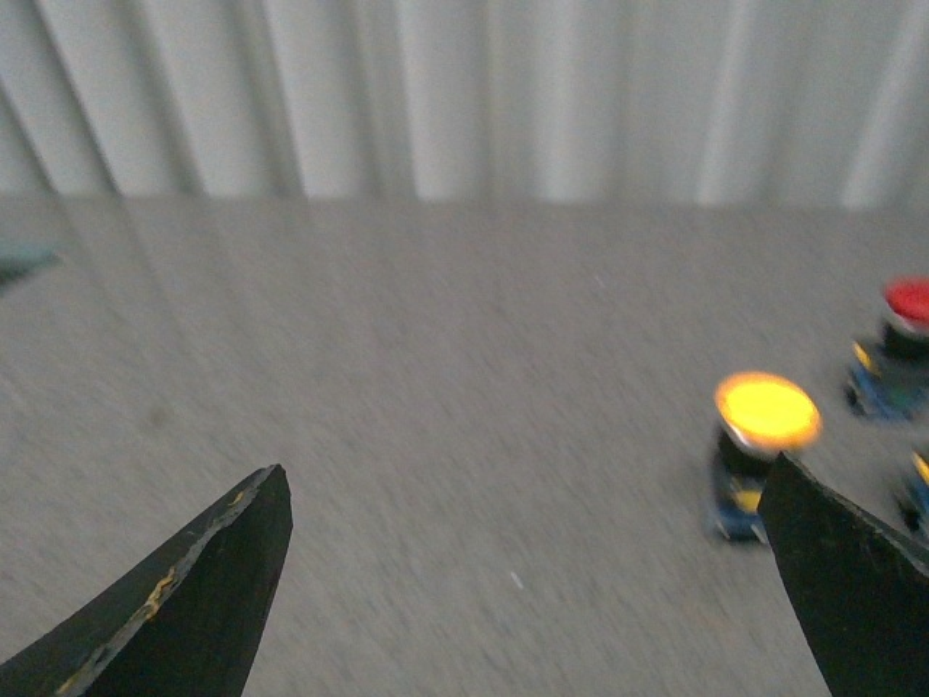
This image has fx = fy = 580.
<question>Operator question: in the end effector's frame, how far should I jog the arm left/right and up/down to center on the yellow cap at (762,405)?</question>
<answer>right 0.118 metres and down 0.071 metres</answer>
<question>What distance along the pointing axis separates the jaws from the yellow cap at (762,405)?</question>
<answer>0.124 metres</answer>
